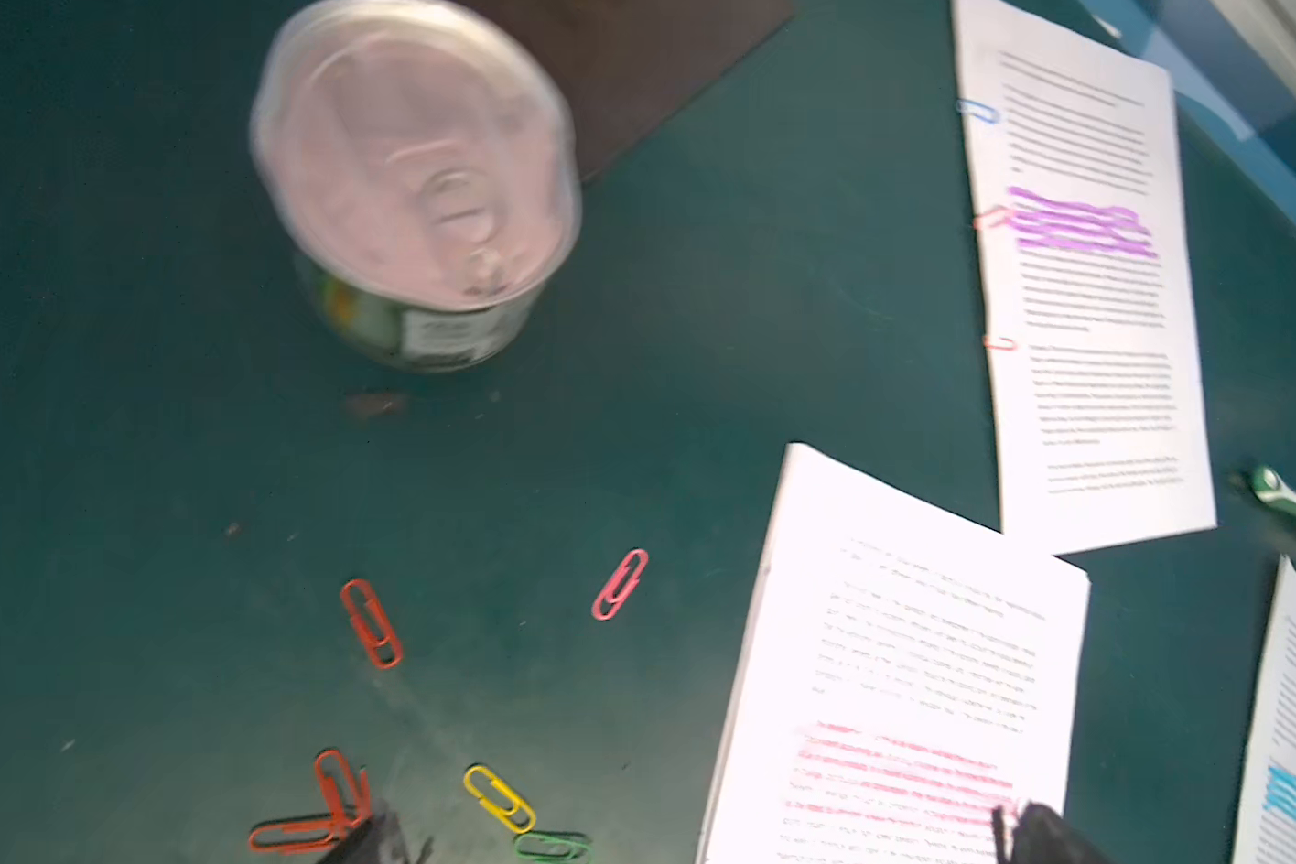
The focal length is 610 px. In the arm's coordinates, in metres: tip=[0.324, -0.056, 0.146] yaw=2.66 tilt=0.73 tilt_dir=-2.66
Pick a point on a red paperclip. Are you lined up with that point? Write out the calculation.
Red paperclip: at (612, 597)
Spot straight below the gripper: (533, 667)
Error right in the picture ≈ 0.028 m
Error up in the picture ≈ 0.022 m
Picture right, in the arm's axes = (cos(yaw), sin(yaw)) = (cos(2.66), sin(2.66)) = (-0.886, 0.463)
Picture up, in the arm's axes = (-sin(yaw), cos(yaw)) = (-0.463, -0.886)
Move = error right × picture right + error up × picture up = 0.028 × (-0.886, 0.463) + 0.022 × (-0.463, -0.886) = (-0.035, -0.007) m
New position = tip + move = (0.324, -0.056) + (-0.035, -0.007) = (0.289, -0.063) m
Length of the move = √((-0.035)² + (-0.007)²) = 0.036 m
Lined up (within 0.02 m)? 0.036 ≥ 0.02, so no
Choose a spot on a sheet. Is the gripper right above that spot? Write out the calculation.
Sheet: at (1070, 116)
Spot straight below the gripper: (533, 667)
Error right in the picture ≈ 0.312 m
Error up in the picture ≈ 0.284 m
Picture right, in the arm's axes = (cos(yaw), sin(yaw)) = (cos(2.66), sin(2.66)) = (-0.886, 0.463)
Picture up, in the arm's axes = (-sin(yaw), cos(yaw)) = (-0.463, -0.886)
Move = error right × picture right + error up × picture up = 0.312 × (-0.886, 0.463) + 0.284 × (-0.463, -0.886) = (-0.408, -0.107) m
New position = tip + move = (0.324, -0.056) + (-0.408, -0.107) = (-0.084, -0.163) m
Length of the move = √((-0.408)² + (-0.107)²) = 0.422 m
Lined up (within 0.02 m)? 0.422 ≥ 0.02, so no
